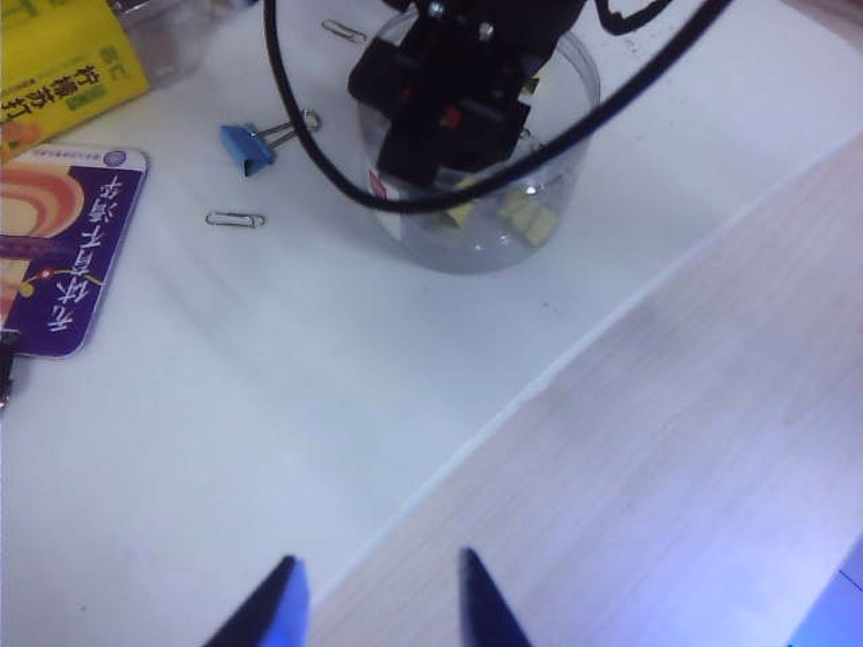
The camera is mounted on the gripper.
1. Is the blue binder clip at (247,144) outside the sphere of radius 10 centimeters centered on the gripper fingertips?
1) No 2) Yes
2
2. The camera is staying still. Which way should the purple card move so it's centred from side to side in the photo?
1) left 2) right
2
3. As pictured, are the gripper fingers to the right or the left of the paperclip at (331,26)?
1) left 2) right
2
